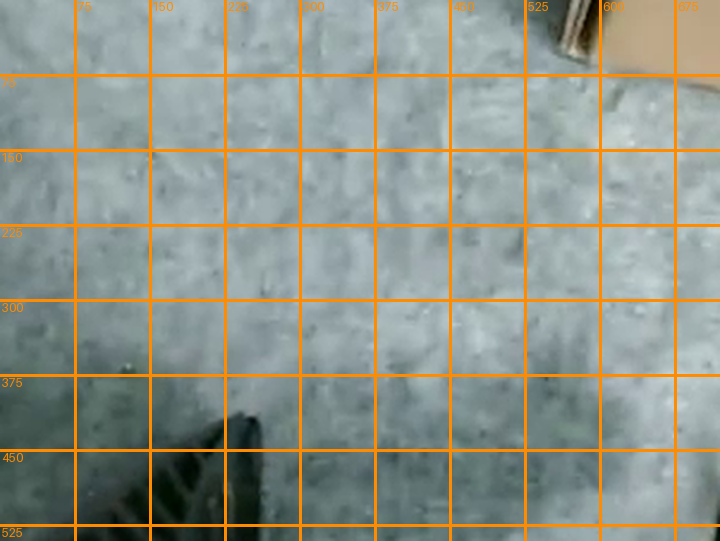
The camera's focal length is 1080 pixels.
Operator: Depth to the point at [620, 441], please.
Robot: about 14.0 centimeters
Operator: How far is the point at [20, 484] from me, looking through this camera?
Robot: about 14.1 centimeters
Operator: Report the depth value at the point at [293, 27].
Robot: about 15.6 centimeters
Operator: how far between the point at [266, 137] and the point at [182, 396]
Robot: about 3.8 centimeters
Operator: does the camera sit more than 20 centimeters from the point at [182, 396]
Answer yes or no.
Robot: no
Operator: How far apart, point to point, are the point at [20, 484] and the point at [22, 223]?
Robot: about 3.6 centimeters
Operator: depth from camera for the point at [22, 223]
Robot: about 15.0 centimeters
